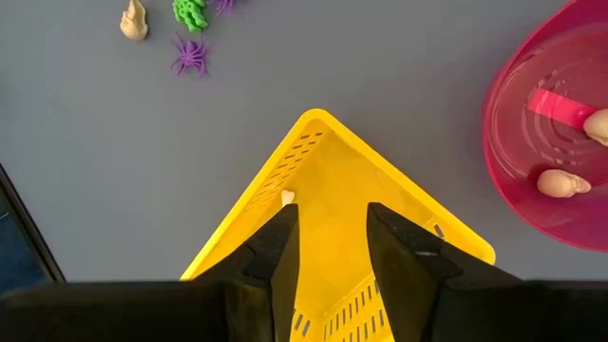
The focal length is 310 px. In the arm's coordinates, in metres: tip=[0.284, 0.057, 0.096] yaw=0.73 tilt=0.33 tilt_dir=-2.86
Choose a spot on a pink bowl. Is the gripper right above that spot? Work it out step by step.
Pink bowl: pixel (547, 90)
Where the gripper would land: (363, 166)
Gap right in the picture ≈ 0.096 m
Gap up in the picture ≈ 0.047 m
Picture right, in the arm's axes = (cos(yaw), sin(yaw)) = (cos(0.73), sin(0.73)) = (0.745, 0.667)
Picture up, in the arm's axes = (-sin(yaw), cos(yaw)) = (-0.667, 0.745)
Move = gap right × picture right + gap up × picture up = 0.096 × (0.745, 0.667) + 0.047 × (-0.667, 0.745) = (0.040, 0.099) m
New position = tip + move = (0.284, 0.057) + (0.040, 0.099) = (0.324, 0.156) m
Distance to move = √(0.040² + 0.099²) = 0.107 m
Lined up (within 0.02 m)? 0.107 ≥ 0.02, so no
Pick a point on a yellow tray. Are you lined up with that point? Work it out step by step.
Yellow tray: pixel (324, 165)
Where the gripper would land: (363, 166)
Gap right in the picture ≈ -0.025 m
Gap up in the picture ≈ -0.001 m
Picture right, in the arm's axes = (cos(yaw), sin(yaw)) = (cos(0.73), sin(0.73)) = (0.745, 0.667)
Picture up, in the arm's axes = (-sin(yaw), cos(yaw)) = (-0.667, 0.745)
Move = gap right × picture right + gap up × picture up = -0.025 × (0.745, 0.667) + (-0.001) × (-0.667, 0.745) = (-0.018, -0.017) m
New position = tip + move = (0.284, 0.057) + (-0.018, -0.017) = (0.266, 0.040) m
Distance to move = √((-0.018)² + (-0.017)²) = 0.025 m
Lined up (within 0.02 m)? 0.025 ≥ 0.02, so no
